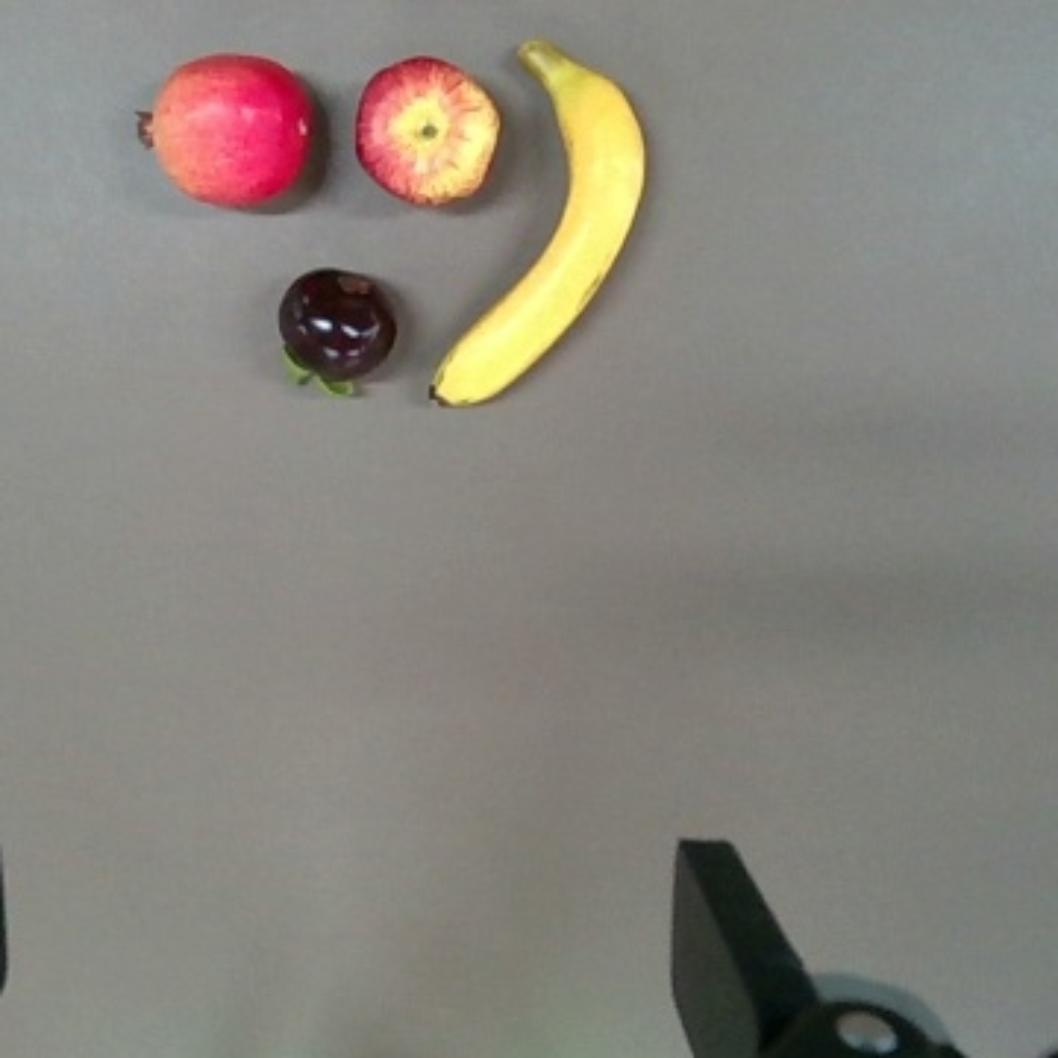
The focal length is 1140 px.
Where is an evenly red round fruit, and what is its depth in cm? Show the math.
Location: (227, 124)
Endpoints: (176, 185), (290, 70)
Apparent size = sqrt((290 - 176)**2 + (185 - 70)**2) = 162 px
Actual size ~ 7.9 cm
Distance from the camera = focal length * actual size / apparent size = 1140 * 7.9 / 162 = 55.6 cm
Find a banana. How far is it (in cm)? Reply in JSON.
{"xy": [606, 148], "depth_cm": 56.6}
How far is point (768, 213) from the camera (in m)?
0.598
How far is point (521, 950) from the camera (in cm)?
68.6
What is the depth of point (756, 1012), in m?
0.114
